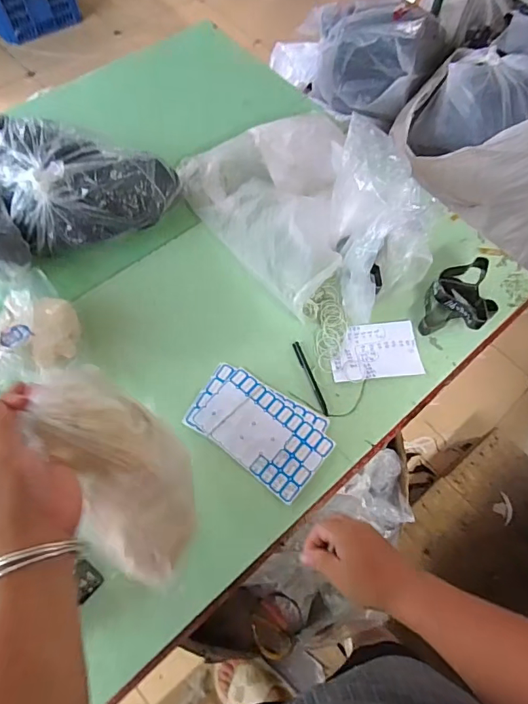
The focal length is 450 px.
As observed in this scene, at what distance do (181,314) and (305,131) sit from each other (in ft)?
1.48

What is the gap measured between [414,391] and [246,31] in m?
2.15

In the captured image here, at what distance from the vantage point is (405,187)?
672 millimetres

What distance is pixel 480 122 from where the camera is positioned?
49.50 inches

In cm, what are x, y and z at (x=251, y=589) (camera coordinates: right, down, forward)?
(-2.4, 45.6, 88.8)

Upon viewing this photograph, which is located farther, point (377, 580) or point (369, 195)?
point (369, 195)

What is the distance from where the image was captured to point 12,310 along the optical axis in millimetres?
727

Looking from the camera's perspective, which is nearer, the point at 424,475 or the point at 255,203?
the point at 255,203

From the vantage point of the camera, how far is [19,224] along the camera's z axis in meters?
0.74

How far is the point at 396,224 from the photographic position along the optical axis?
1.963 ft

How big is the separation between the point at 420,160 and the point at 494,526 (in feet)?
3.52

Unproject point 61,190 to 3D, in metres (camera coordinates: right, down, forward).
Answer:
(-0.323, -0.257, 0.722)

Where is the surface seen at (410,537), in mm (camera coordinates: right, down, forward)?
(407, 513, 1268)

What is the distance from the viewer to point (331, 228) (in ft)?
2.58

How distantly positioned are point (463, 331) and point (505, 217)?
0.86 metres

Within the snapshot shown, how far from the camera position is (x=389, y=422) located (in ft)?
2.40

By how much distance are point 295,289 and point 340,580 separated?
433 millimetres

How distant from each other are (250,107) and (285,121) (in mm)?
142

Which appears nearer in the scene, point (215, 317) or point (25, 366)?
point (25, 366)

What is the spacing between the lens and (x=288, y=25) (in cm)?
216.1

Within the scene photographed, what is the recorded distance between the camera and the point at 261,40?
2119 mm

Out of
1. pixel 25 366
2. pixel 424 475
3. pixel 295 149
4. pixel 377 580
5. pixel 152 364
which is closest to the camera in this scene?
pixel 377 580

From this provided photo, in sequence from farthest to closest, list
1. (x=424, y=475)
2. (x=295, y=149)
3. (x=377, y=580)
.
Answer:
(x=424, y=475), (x=295, y=149), (x=377, y=580)
